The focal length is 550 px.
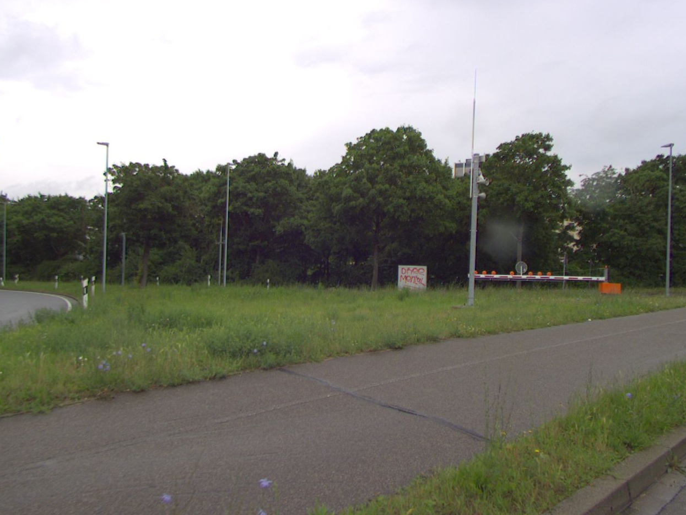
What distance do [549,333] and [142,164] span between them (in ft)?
108

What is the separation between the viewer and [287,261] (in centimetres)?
5202

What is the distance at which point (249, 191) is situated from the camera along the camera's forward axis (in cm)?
4667

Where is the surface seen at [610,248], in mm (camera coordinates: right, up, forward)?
(22459, 654, 48375)

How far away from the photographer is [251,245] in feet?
161

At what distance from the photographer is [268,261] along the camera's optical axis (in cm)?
5073

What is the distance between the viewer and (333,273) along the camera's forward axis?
55494 millimetres

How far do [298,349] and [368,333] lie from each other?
2412 mm

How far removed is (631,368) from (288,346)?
4738 mm

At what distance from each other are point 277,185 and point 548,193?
988 inches

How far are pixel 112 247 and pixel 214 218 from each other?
1557 cm

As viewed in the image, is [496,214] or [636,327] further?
[496,214]

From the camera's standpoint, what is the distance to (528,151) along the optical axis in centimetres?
4063

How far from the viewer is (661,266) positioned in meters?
47.8

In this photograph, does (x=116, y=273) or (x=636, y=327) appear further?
(x=116, y=273)

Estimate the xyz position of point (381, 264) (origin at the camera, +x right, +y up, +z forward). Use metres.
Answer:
(3.54, -0.64, 53.25)

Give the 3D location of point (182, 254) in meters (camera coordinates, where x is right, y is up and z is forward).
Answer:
(-16.09, 0.29, 53.58)

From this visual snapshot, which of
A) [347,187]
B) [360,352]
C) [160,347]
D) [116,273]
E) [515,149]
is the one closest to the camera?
[160,347]

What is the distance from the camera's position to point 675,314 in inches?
690

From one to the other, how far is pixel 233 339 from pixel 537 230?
44.4 metres

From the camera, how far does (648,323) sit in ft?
46.7

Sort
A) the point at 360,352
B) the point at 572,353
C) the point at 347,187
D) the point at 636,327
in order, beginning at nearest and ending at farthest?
the point at 360,352 → the point at 572,353 → the point at 636,327 → the point at 347,187

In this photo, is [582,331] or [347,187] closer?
[582,331]
